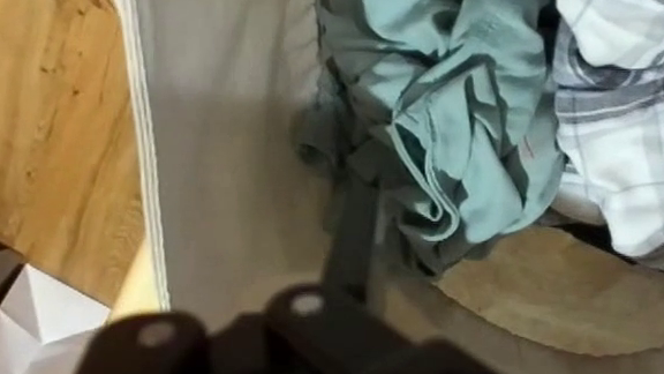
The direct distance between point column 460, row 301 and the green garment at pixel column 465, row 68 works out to 217mm.
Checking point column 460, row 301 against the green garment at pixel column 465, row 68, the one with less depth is the green garment at pixel column 465, row 68.
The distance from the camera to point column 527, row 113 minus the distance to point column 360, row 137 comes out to -101mm.
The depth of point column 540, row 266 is 606mm.
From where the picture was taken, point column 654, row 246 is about 439mm away.
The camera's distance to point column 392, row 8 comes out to 412mm.
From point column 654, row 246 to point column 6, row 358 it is 1527mm.
